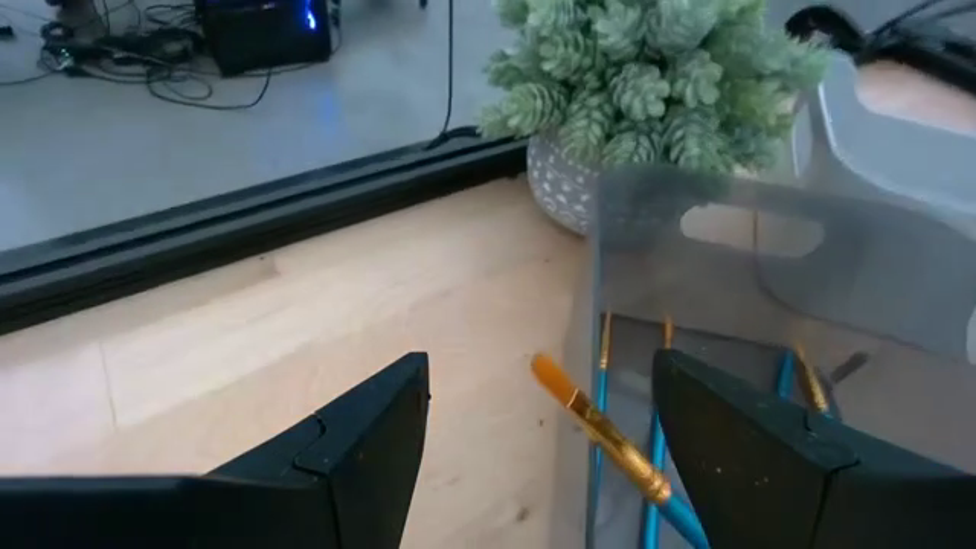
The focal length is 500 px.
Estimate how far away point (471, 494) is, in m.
0.180
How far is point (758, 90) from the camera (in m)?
0.196
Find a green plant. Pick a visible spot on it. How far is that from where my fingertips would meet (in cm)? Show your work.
Where the fingertips would meet: at (537, 366), depth ≈ 11.0 cm
Green plant: at (656, 81), depth ≈ 18.6 cm
Forward = object depth - fingertip depth = 18.6 - 11.0 = 7.6 cm
Right of the fingertips ≈ 5.2 cm
Down from the fingertips ≈ -9.4 cm
Distance = √(forward² + right² + down²) = √(7.6² + 5.2² + (-9.4)²) = 13.2 cm
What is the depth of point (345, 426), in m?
0.071
